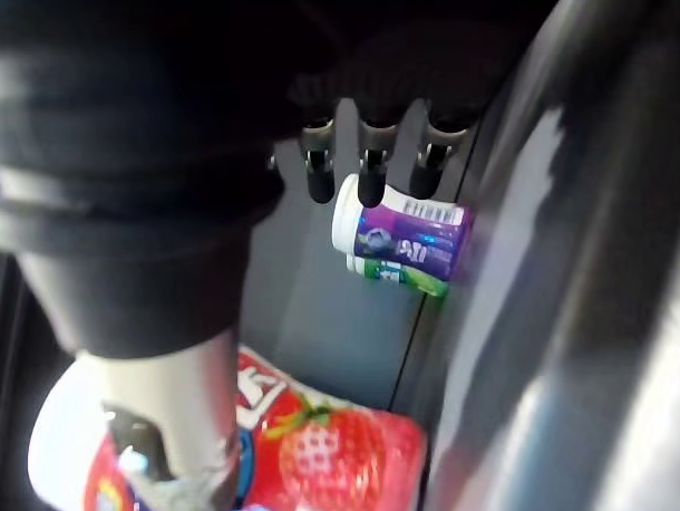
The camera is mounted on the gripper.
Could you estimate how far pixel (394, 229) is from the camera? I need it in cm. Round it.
28 centimetres
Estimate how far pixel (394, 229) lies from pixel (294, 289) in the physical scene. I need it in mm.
185 millimetres
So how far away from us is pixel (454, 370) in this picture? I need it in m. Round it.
0.16 metres
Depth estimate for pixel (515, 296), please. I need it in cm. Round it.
10 centimetres
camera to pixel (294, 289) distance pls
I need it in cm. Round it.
42 centimetres
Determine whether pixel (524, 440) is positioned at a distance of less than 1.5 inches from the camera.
no
